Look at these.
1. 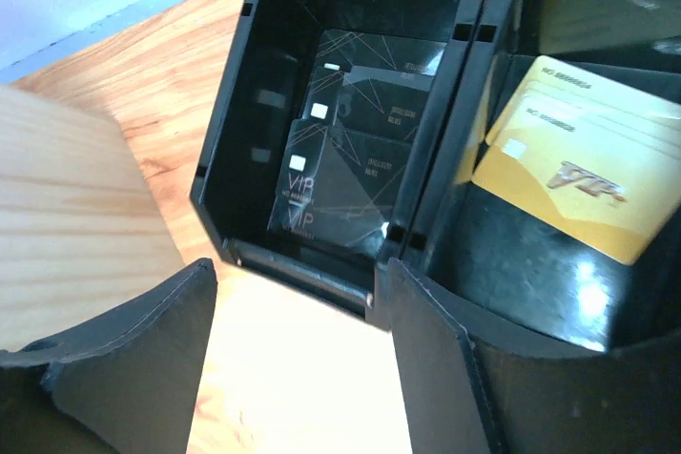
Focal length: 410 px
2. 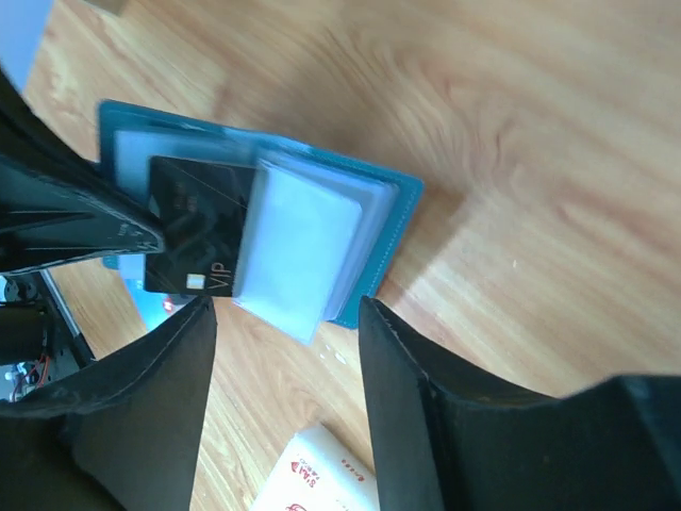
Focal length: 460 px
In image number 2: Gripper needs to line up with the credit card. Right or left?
Left.
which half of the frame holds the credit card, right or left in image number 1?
Right.
